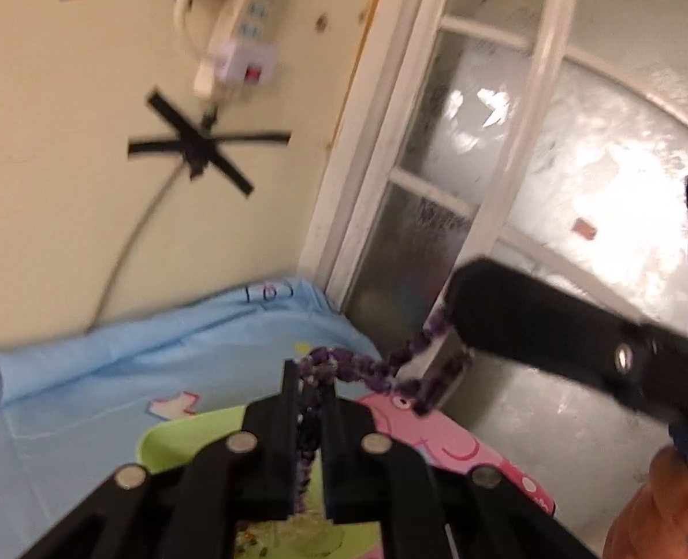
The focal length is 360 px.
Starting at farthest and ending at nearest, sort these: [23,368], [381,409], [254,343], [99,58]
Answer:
[254,343] > [381,409] > [23,368] > [99,58]

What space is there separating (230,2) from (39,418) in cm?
45.8

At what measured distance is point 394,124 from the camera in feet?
1.724

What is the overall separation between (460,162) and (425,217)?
10.6 centimetres

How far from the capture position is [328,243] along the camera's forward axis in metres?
0.611

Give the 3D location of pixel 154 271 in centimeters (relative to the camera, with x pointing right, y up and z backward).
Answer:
(-22.8, 1.2, -38.8)

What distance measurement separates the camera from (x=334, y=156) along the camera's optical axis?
0.551 metres

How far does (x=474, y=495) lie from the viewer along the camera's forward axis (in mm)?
66

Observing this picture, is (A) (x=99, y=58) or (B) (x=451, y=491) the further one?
(A) (x=99, y=58)

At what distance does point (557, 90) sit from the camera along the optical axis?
356mm

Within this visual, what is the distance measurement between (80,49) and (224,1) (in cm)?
15.0

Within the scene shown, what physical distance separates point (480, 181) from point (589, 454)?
462mm

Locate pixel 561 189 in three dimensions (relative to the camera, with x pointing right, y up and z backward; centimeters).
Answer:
(28.5, 11.7, -39.0)

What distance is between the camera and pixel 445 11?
43.1 cm

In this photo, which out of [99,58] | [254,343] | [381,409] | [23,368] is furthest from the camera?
[254,343]

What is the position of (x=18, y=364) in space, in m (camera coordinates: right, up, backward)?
(-0.331, -0.085, -0.243)

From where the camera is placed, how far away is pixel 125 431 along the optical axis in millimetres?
281

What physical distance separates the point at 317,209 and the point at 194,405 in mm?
373

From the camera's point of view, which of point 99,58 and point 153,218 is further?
point 153,218

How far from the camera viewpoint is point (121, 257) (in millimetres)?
339

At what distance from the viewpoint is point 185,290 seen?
1.456 ft

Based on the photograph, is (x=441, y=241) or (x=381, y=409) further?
(x=441, y=241)

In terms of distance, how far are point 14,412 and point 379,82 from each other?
64.1 cm
